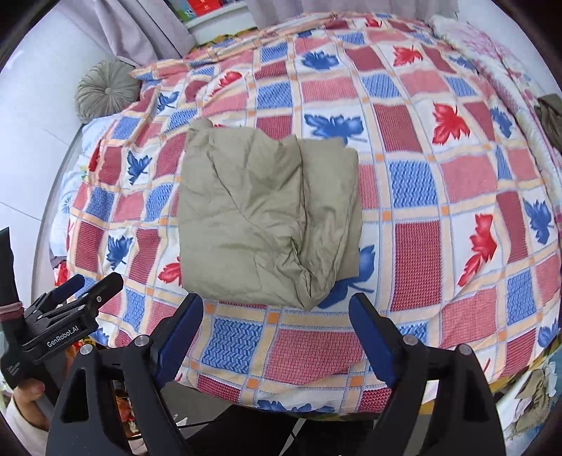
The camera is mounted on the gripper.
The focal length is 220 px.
- Point to the bedspread, then give the depth in centimeters. Not visible? Then just say "unknown".
- (438,182), 32.4 cm
